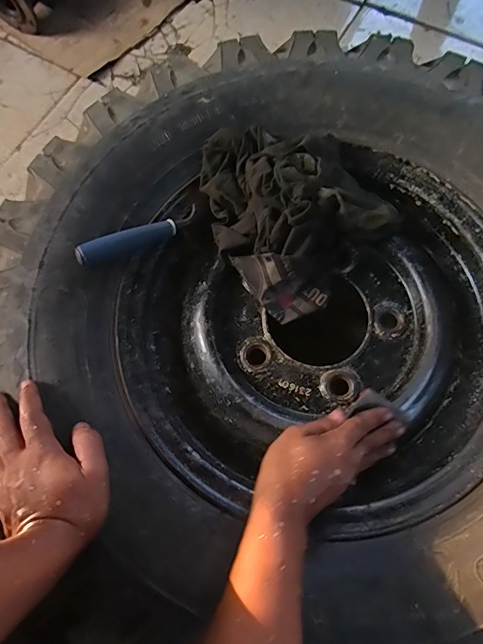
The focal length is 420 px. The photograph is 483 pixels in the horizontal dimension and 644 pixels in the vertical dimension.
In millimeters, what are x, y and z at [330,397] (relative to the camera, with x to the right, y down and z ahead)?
(97, 82, 455)

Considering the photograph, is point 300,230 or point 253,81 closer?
point 300,230

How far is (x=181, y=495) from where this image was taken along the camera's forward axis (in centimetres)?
40.0

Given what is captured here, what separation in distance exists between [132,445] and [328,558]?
209mm

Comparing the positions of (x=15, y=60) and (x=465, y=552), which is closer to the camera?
(x=465, y=552)

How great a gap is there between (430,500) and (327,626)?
0.148 m

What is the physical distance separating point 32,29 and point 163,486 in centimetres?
92.4

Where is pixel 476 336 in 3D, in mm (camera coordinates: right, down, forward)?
(279, 17, 497)

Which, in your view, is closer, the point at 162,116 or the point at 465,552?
the point at 465,552

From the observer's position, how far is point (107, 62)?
0.821m

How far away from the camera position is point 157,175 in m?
0.496

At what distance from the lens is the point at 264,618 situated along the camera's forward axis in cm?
27.6

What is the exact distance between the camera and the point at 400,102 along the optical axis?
0.501m

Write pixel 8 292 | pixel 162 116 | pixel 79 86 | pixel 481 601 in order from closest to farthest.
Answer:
pixel 481 601, pixel 8 292, pixel 162 116, pixel 79 86

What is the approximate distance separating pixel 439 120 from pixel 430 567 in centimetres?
47.5

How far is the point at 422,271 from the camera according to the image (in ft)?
1.564

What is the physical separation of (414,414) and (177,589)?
28.1cm

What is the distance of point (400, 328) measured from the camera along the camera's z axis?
1.562 feet

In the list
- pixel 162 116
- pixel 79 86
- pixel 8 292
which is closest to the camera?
pixel 8 292

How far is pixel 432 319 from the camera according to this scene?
460mm

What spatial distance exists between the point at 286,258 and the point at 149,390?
0.202 metres

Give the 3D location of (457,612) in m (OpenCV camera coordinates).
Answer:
(0.176, 0.238, 0.342)

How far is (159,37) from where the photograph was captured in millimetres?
842
